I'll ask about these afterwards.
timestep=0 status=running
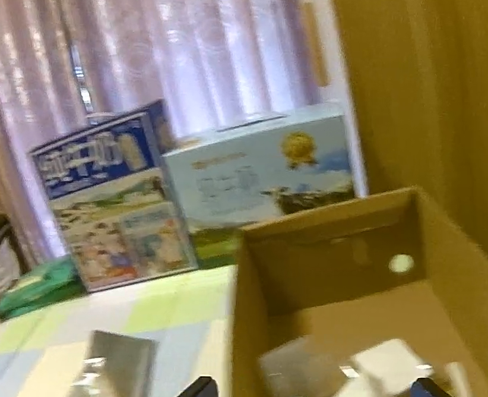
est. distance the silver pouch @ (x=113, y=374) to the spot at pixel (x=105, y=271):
31.5 cm
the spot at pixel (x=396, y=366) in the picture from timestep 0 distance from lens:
36.5 cm
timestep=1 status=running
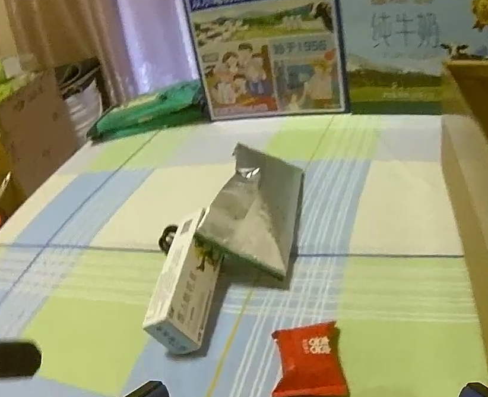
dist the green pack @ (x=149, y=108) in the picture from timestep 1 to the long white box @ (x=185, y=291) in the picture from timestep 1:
47.5 cm
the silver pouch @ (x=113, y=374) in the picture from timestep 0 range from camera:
46.2 cm
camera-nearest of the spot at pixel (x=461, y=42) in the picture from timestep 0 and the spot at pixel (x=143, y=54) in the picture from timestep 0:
the spot at pixel (x=461, y=42) in the picture from timestep 0
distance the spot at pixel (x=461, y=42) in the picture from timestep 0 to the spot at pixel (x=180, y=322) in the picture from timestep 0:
65.7 cm
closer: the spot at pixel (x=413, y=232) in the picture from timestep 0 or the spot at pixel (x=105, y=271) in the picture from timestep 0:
the spot at pixel (x=413, y=232) in the picture from timestep 0
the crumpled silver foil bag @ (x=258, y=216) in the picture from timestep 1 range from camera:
38.6 cm
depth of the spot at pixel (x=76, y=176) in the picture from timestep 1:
66.7 cm
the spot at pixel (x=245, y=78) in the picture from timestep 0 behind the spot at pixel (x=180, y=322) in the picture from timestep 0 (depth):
94.7 cm
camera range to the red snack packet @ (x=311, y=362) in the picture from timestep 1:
26.9 cm
